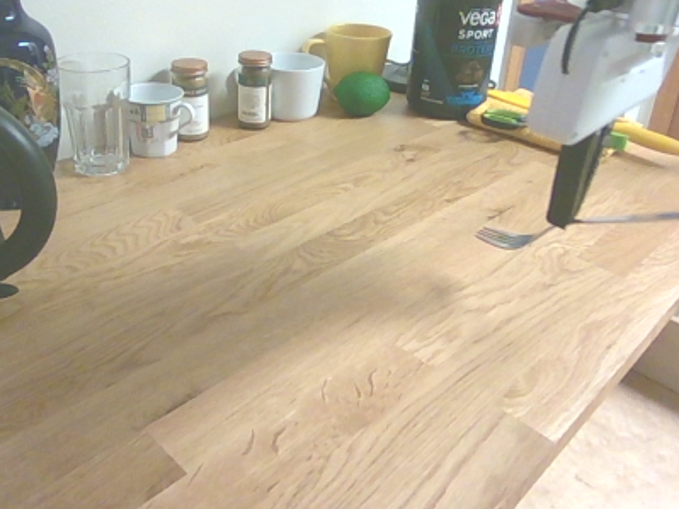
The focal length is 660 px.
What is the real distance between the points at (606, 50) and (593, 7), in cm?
2.9
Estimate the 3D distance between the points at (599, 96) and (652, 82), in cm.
12.8
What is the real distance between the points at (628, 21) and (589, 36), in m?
0.058
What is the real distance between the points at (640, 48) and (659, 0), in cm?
5.8
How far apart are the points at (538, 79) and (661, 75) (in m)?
0.183
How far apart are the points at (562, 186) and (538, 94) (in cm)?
12.8
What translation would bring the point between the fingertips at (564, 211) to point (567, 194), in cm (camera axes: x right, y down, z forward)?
-0.4, -1.5, -1.7
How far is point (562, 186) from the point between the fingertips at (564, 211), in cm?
2.9
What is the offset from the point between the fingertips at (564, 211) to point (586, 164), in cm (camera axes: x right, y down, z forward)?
0.2, -4.0, -4.0
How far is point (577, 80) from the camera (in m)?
0.433
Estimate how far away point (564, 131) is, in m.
0.448
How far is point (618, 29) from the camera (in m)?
0.440
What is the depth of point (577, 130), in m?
0.449
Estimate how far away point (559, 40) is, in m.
0.439
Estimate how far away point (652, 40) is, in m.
0.470
